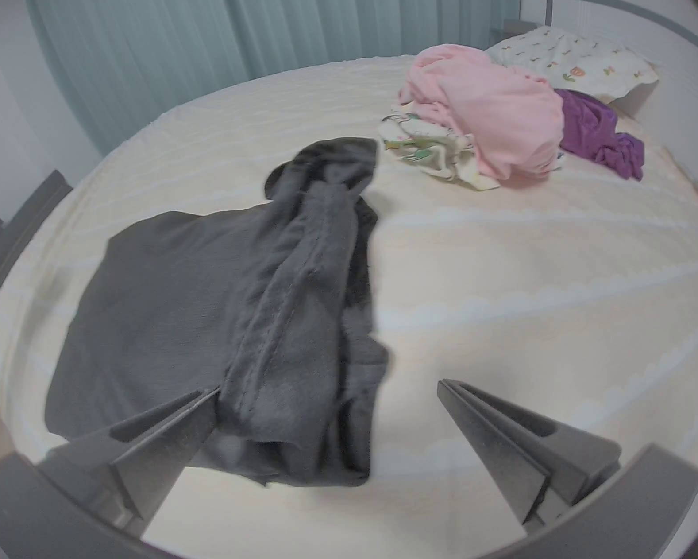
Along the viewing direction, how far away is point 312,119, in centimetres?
32.6 centimeters
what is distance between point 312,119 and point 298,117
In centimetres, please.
4.0 centimeters
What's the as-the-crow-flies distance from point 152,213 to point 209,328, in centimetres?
24.3 centimeters
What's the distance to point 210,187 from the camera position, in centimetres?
24.3 centimeters
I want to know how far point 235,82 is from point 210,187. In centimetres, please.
145.3 centimeters
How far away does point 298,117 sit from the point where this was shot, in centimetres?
34.3 centimeters
